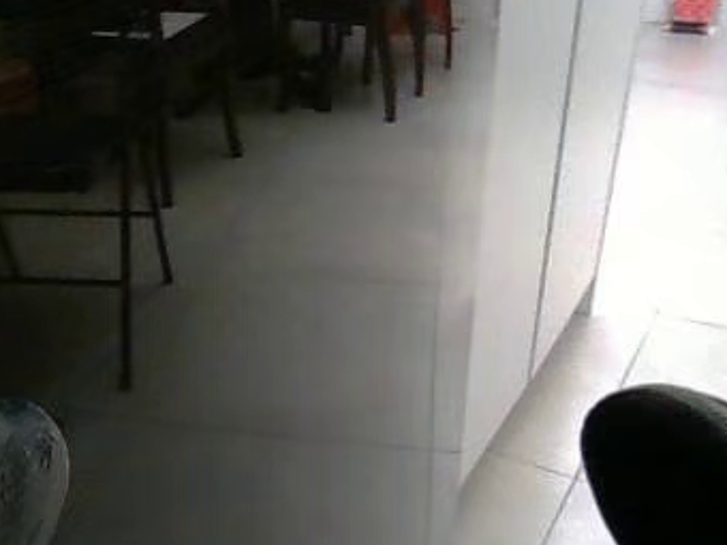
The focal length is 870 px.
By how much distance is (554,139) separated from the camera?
1271 mm

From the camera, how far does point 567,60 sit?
1.25m

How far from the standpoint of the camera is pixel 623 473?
0.324 ft

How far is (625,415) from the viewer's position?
0.10 metres

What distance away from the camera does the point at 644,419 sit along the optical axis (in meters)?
0.10
